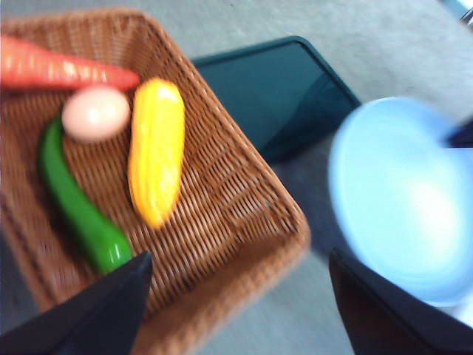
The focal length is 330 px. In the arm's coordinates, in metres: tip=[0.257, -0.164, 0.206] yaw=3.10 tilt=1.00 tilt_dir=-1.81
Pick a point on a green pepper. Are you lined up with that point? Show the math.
Green pepper: at (104, 244)
Going straight down, the gripper lands at: (189, 327)
Offset right in the image ≈ -0.065 m
Offset up in the image ≈ 0.056 m
Image right, in the arm's axes = (cos(yaw), sin(yaw)) = (cos(3.10), sin(3.10)) = (-0.999, 0.042)
Image up, in the arm's axes = (-sin(yaw), cos(yaw)) = (-0.042, -0.999)
Move = offset right × image right + offset up × image up = -0.065 × (-0.999, 0.042) + 0.056 × (-0.042, -0.999) = (0.063, -0.059) m
Goal = tip + move = (0.257, -0.164) + (0.063, -0.059) = (0.320, -0.223) m
Length of the move = √(0.063² + (-0.059)²) = 0.086 m
Lined up (within 0.02 m)? 0.086 ≥ 0.02, so no
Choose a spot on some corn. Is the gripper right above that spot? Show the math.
Corn: at (157, 151)
Going straight down, the gripper lands at: (189, 327)
Offset right in the image ≈ -0.041 m
Offset up in the image ≈ 0.134 m
Image right, in the arm's axes = (cos(yaw), sin(yaw)) = (cos(3.10), sin(3.10)) = (-0.999, 0.042)
Image up, in the arm's axes = (-sin(yaw), cos(yaw)) = (-0.042, -0.999)
Move = offset right × image right + offset up × image up = -0.041 × (-0.999, 0.042) + 0.134 × (-0.042, -0.999) = (0.035, -0.136) m
Goal = tip + move = (0.257, -0.164) + (0.035, -0.136) = (0.292, -0.300) m
Length of the move = √(0.035² + (-0.136)²) = 0.140 m
Lined up (within 0.02 m)? 0.140 ≥ 0.02, so no
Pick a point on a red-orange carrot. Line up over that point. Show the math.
Red-orange carrot: at (30, 66)
Going straight down, the gripper lands at: (189, 327)
Offset right in the image ≈ -0.149 m
Offset up in the image ≈ 0.186 m
Image right, in the arm's axes = (cos(yaw), sin(yaw)) = (cos(3.10), sin(3.10)) = (-0.999, 0.042)
Image up, in the arm's axes = (-sin(yaw), cos(yaw)) = (-0.042, -0.999)
Move = offset right × image right + offset up × image up = -0.149 × (-0.999, 0.042) + 0.186 × (-0.042, -0.999) = (0.141, -0.192) m
Goal = tip + move = (0.257, -0.164) + (0.141, -0.192) = (0.398, -0.356) m
Length of the move = √(0.141² + (-0.192)²) = 0.238 m
Lined up to begin with (within 0.02 m)? 0.238 ≥ 0.02, so no
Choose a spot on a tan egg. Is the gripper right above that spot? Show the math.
Tan egg: at (96, 112)
Going straight down, the gripper lands at: (189, 327)
Offset right in the image ≈ -0.095 m
Offset up in the image ≈ 0.168 m
Image right, in the arm's axes = (cos(yaw), sin(yaw)) = (cos(3.10), sin(3.10)) = (-0.999, 0.042)
Image up, in the arm's axes = (-sin(yaw), cos(yaw)) = (-0.042, -0.999)
Move = offset right × image right + offset up × image up = -0.095 × (-0.999, 0.042) + 0.168 × (-0.042, -0.999) = (0.088, -0.172) m
Goal = tip + move = (0.257, -0.164) + (0.088, -0.172) = (0.345, -0.336) m
Length of the move = √(0.088² + (-0.172)²) = 0.193 m
Lined up (within 0.02 m)? 0.193 ≥ 0.02, so no
